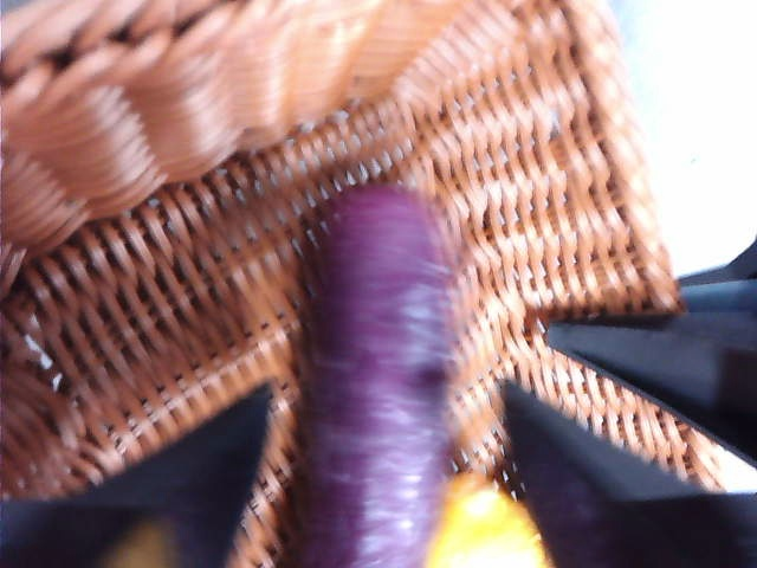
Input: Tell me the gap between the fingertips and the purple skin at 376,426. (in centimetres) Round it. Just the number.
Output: 1
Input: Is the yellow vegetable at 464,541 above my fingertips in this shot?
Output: No
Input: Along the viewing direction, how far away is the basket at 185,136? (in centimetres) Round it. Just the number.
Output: 15
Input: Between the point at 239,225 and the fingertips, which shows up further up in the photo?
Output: The point at 239,225
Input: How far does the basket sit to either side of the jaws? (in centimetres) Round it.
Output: 6 left
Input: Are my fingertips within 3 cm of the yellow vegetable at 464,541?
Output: No
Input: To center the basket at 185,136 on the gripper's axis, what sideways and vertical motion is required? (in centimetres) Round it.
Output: 6 left, 6 up
